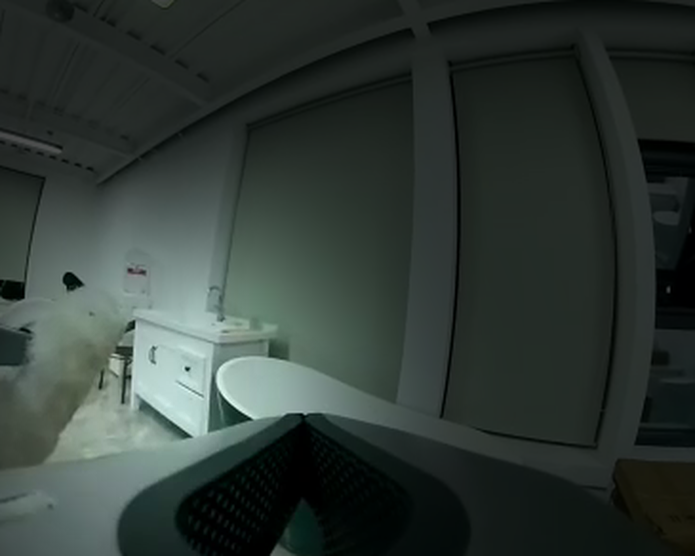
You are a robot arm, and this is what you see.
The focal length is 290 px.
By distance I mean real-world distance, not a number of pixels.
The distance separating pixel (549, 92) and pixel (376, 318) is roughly 1.58 m.
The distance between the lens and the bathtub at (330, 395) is 1.42 m.
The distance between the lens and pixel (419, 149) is 1.46 m.
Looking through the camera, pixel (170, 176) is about 2.65 m away.
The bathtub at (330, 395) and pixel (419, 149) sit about 1.36 m from each other.
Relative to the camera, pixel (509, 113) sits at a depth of 1.38 m.
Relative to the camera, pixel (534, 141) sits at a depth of 1.32 m.
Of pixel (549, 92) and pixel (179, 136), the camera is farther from pixel (179, 136).
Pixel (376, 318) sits 1.60 m from the camera.
